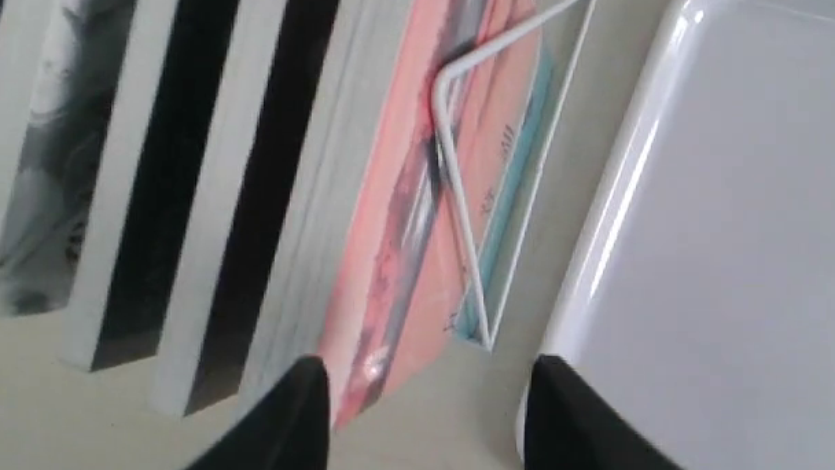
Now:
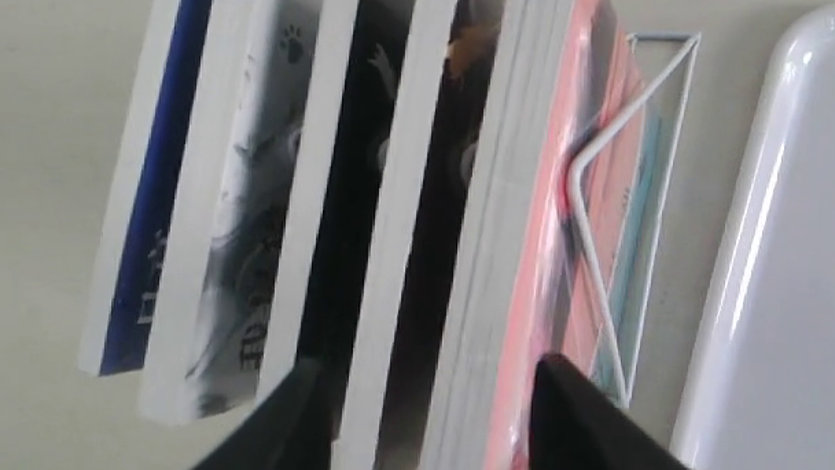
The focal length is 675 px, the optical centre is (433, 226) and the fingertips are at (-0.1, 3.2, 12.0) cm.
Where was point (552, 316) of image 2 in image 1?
[408, 238]
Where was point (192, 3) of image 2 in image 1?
out of view
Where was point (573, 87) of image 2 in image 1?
out of view
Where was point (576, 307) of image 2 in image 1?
[439, 237]
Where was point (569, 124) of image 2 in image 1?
[438, 26]
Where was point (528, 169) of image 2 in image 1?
[383, 66]
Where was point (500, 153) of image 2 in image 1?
[355, 44]
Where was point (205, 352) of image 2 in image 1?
[21, 242]
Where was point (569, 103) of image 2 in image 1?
[439, 2]
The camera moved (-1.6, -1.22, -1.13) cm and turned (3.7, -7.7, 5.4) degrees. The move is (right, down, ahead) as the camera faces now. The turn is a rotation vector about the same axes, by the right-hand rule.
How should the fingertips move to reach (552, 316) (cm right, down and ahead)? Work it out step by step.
Same point in image 1: (408, 238)
Lens distortion: small
Without the rotation = (408, 238) rotated by (-3.7, 7.7, -5.4) degrees = (502, 280)
Shift in x = 502 - 552 = -50 px
Pixels from centre = 502 - 433 = 69 px
Depth = (focal length * move right - pixels from centre * move ahead) / shift = (675 * (-1.6) - 69 * (-1.13)) / (-50) = (-1080 - (-77.97)) / (-50) = -1002.03 / (-50) = 20.0 cm
Right of the camera = (x - centre x) * depth / focal length = (552 - 433) * 20.0 / 675 = 3.5 cm
Down from the camera = (y - centre y) * depth / focal length = (316 - 226) * 20.0 / 675 = 2.7 cm
From the fingertips = (right, down, depth) - fingertips = (3.5, 2.7, 20.0) - (-0.1, 3.2, 12.0) = (3.6, -0.5, 8.0) cm
If I closed now, would that point be between the fingertips? no
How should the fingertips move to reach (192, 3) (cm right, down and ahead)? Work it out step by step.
Same point in image 1: out of view, so can't triangulate
Estimated depth: about 22.5 cm
Right of the camera = (x - centre x) * depth / focal length = (192 - 433) * 22.5 / 675 = -8.0 cm
Down from the camera = (y - centre y) * depth / focal length = (3 - 226) * 22.5 / 675 = -7.4 cm
From the fingertips = (right, down, depth) - fingertips = (-8.0, -7.4, 22.5) - (-0.1, 3.2, 12.0) = (-7.9, -10.6, 10.5) cm
If I closed now, would that point be between the fingertips? no
